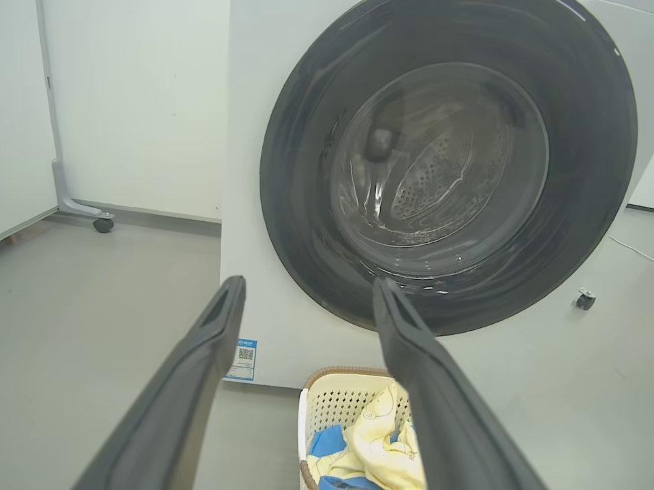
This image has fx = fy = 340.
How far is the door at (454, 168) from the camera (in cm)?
43.4
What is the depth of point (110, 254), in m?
1.06
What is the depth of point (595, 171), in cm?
42.2
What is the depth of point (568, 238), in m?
0.46
